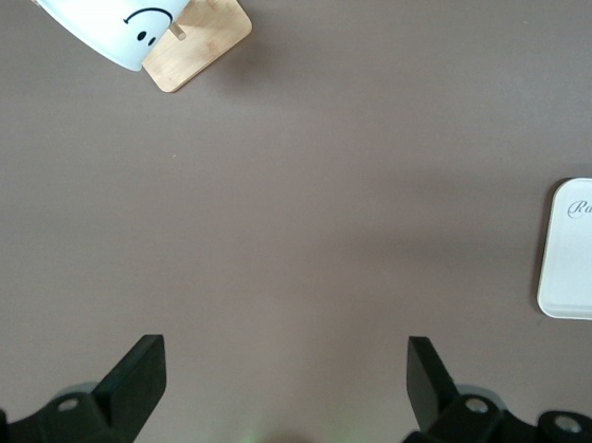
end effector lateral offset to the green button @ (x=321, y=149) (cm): Green button not found
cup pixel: (x=114, y=3)
